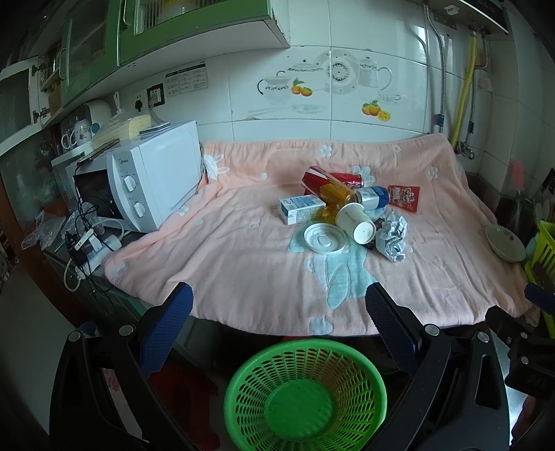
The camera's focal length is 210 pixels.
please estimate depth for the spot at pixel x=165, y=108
Its depth is about 63.3cm.

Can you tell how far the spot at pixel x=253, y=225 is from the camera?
Around 53.1cm.

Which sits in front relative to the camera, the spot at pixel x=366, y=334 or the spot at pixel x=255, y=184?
Pretty sure it's the spot at pixel x=366, y=334.

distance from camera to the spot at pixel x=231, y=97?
About 59.9cm from the camera.

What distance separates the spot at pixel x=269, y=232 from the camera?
The depth is 50.8cm.

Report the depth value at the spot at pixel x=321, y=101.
Its depth is about 57.3cm.

